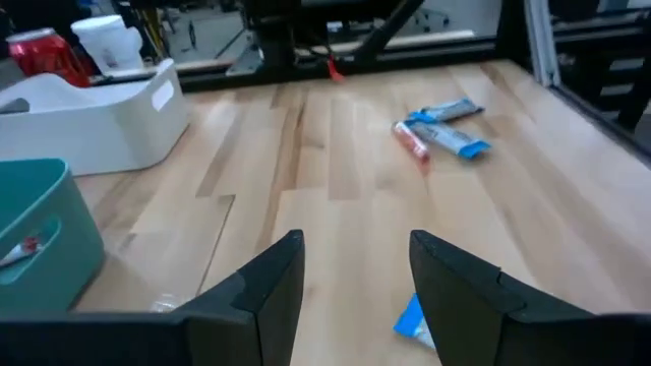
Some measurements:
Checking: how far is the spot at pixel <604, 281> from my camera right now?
200mm
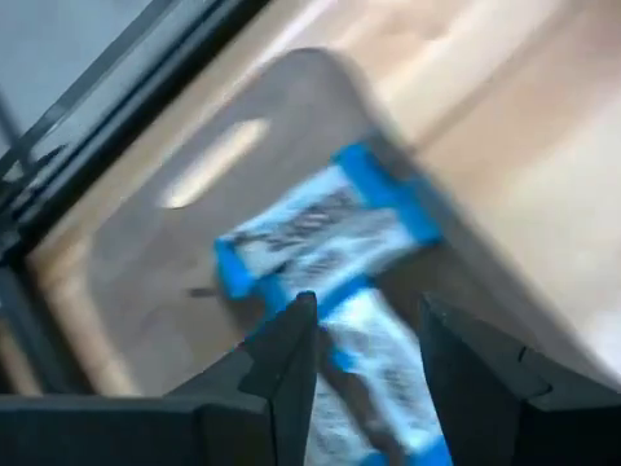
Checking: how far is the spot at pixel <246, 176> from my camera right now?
250mm
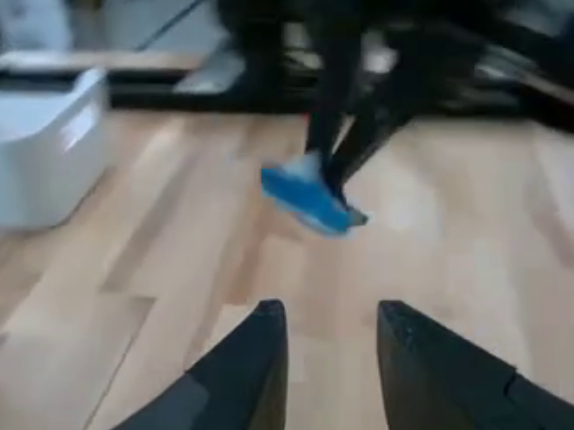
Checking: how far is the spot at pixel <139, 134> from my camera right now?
568mm
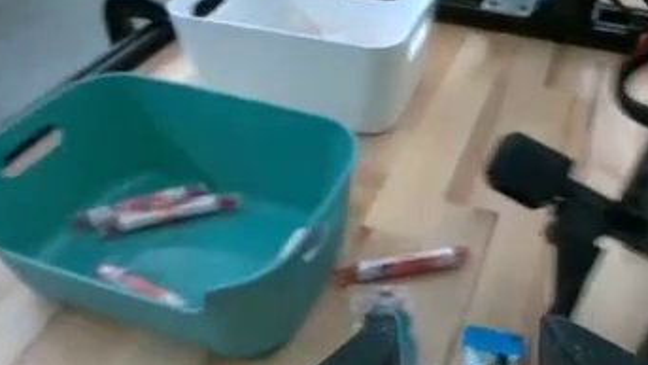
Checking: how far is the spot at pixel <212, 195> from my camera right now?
432mm
